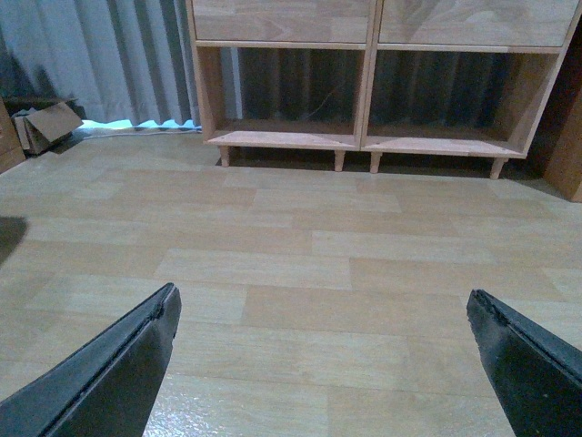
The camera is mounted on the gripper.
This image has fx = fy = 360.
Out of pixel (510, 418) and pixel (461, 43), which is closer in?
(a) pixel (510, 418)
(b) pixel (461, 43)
a
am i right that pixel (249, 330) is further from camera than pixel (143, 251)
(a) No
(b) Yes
a
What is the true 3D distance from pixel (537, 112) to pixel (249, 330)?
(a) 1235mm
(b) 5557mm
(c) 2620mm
a
